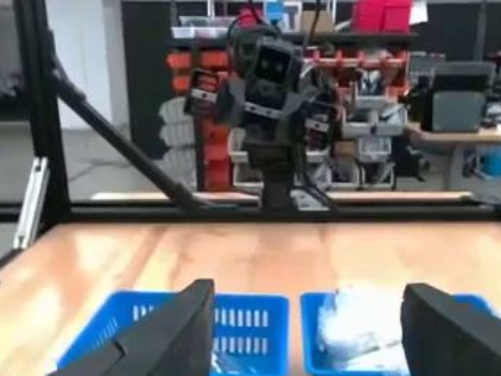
| fingertips → the blue basket @ [251, 316] | 0.300 m |
